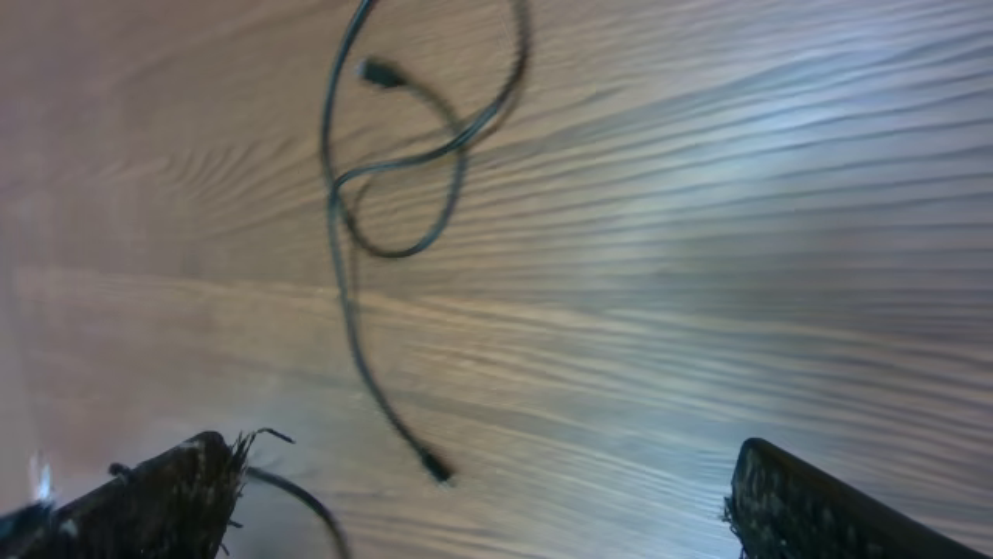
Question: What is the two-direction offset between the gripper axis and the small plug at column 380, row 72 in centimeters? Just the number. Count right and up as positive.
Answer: -7.7, 5.6

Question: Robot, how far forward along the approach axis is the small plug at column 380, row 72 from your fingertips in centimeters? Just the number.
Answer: 29.4

